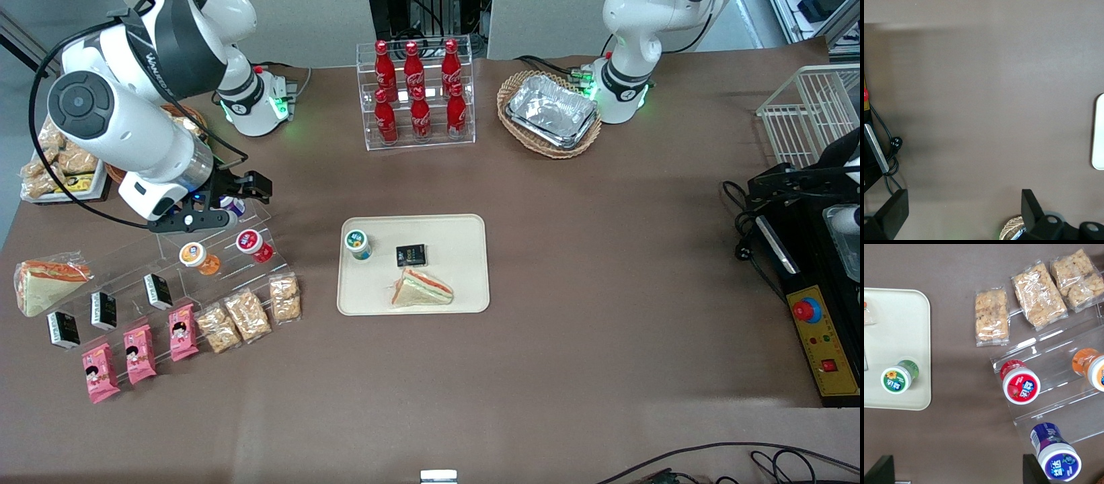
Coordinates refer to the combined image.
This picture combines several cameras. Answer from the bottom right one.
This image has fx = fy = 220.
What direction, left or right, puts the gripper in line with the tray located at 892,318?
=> left
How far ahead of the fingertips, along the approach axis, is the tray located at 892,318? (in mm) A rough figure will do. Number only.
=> 330
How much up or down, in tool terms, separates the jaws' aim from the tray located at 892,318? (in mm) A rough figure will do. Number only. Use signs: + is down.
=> -146
